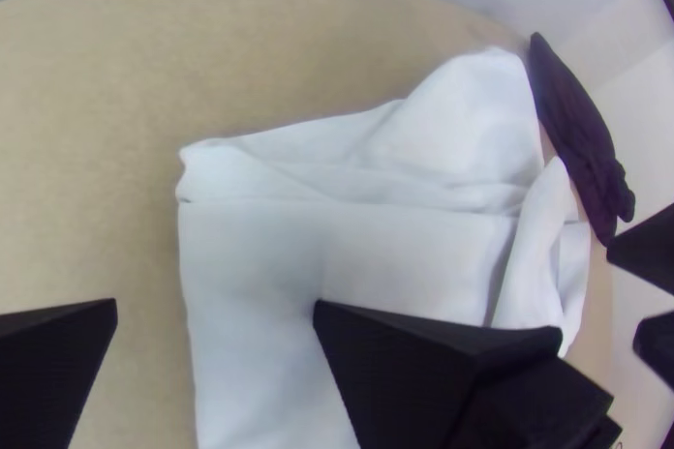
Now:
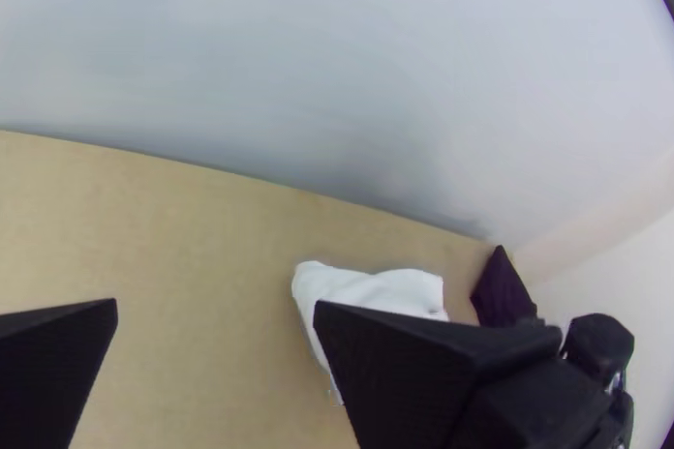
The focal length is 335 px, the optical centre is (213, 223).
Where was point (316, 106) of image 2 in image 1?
out of view
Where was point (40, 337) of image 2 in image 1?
on the gripper
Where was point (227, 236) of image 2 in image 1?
[31, 69]
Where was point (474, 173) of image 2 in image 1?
out of view
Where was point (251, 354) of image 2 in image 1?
[116, 290]
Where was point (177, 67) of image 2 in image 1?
out of view
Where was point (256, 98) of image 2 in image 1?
out of view
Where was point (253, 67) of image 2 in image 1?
out of view
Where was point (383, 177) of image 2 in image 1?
out of view
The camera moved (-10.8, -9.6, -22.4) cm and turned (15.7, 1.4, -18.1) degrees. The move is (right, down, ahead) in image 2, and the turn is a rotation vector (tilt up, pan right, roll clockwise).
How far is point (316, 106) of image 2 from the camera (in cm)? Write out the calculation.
In image 1: out of view, so can't triangulate
Depth ≈ 37.4 cm
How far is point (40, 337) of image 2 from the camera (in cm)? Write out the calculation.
In image 1: it moves with the camera, so can't triangulate
Depth ≈ 6.3 cm
